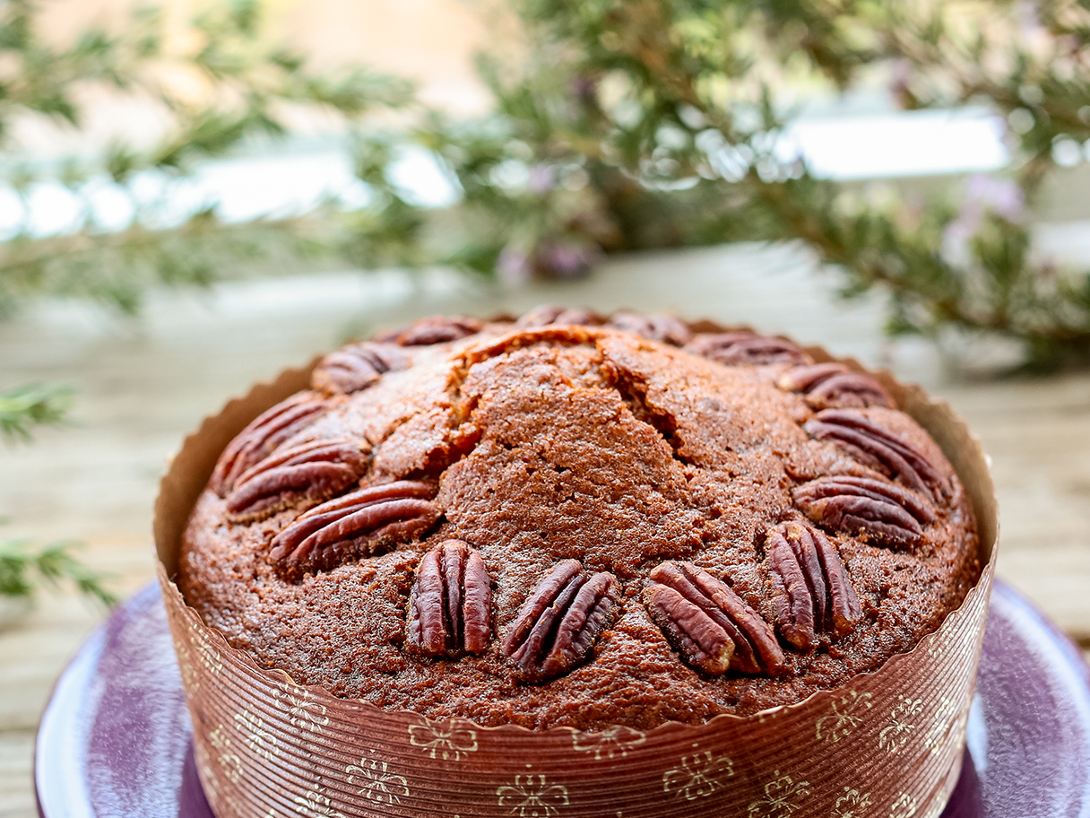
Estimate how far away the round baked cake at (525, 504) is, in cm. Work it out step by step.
Edge pixels: (182, 534), (974, 534)
Actual span ≈ 15.1 cm
Span in pixels = 974 - 182 = 792 px
Focal length ≈ 4060 px
Distance = focal length * actual span / span in pixels = 4060 * 15.1 / 792 = 77.4 cm
